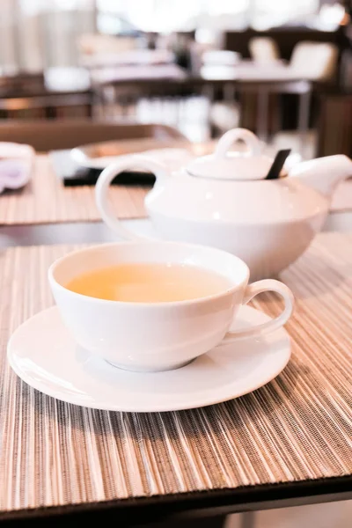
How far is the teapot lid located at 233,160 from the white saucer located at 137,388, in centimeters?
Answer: 23.0 centimeters.
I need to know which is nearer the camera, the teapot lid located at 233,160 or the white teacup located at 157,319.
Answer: The white teacup.
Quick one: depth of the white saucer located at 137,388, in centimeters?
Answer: 51.8 centimeters.
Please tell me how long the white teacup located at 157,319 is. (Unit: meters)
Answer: 0.129 meters.
